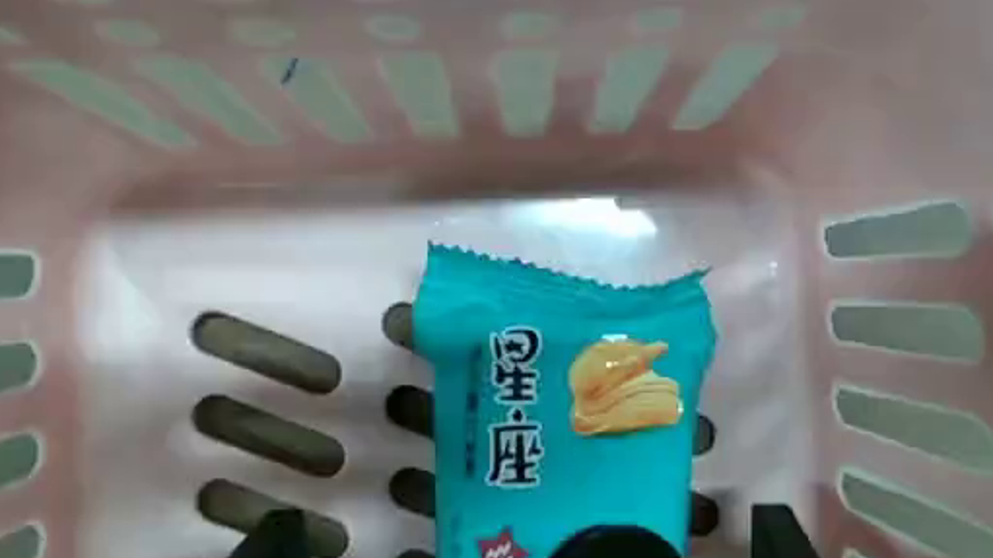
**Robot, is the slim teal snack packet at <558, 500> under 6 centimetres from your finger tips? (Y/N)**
Y.

